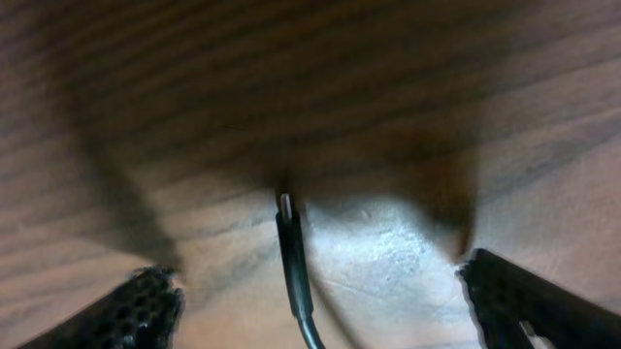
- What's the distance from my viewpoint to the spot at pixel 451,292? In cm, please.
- 10.5 cm
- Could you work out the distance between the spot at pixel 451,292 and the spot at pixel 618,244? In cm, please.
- 5.0 cm
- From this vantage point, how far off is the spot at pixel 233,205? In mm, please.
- 91 mm
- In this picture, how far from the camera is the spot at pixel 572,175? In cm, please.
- 8.4 cm
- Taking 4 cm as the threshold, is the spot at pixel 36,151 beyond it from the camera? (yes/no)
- Yes
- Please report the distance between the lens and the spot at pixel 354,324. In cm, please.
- 11.3 cm
